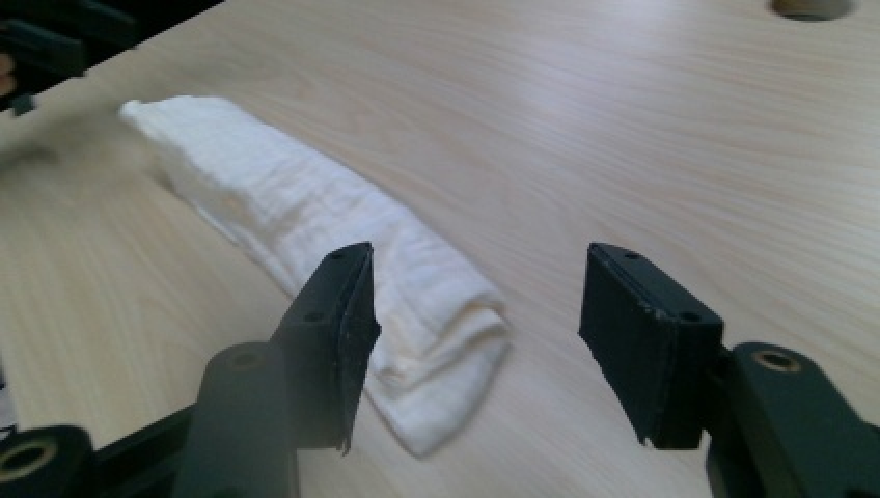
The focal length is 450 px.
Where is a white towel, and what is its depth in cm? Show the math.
Location: (289, 202)
Endpoints: (276, 280), (378, 189)
Size in the image = √((378 - 276)² + (280 - 189)²) = 137 px
Physical size ≈ 7.4 cm
Depth = focal length × physical size / size in the image = 450 × 7.4 / 137 = 24.3 cm
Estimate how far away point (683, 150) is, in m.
0.244
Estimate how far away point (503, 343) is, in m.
0.192
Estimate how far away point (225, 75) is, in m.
0.409
